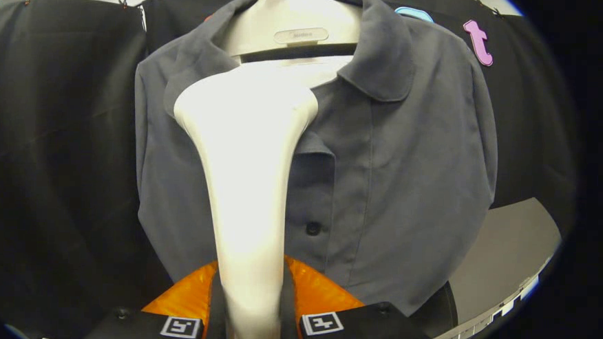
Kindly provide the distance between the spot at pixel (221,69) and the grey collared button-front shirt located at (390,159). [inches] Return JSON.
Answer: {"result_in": 7.1}
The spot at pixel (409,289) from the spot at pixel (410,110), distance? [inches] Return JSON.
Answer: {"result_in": 9.7}
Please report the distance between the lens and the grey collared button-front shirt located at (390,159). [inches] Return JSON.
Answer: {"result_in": 8.0}
